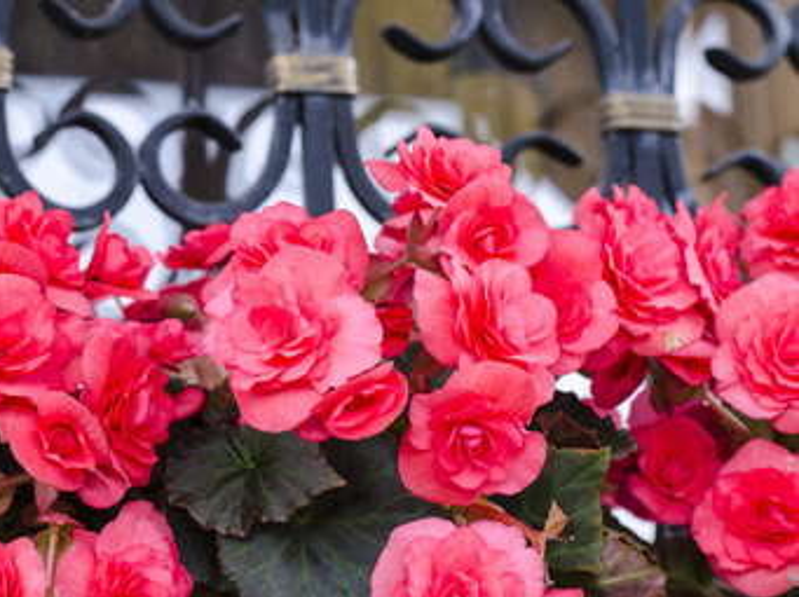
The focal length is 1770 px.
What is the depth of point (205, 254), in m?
0.761
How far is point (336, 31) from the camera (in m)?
0.902
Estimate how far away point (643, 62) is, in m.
0.958
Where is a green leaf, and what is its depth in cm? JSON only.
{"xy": [326, 541], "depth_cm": 65.6}
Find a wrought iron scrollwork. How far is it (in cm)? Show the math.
Position in the image: (228, 143)
Edges: (146, 188), (291, 139)
Size in the image = √((291 - 146)² + (188 - 139)²) = 153 px
Physical size ≈ 7.5 cm
Depth = focal length · physical size / size in the image = 1770 · 7.5 / 153 = 86.8 cm
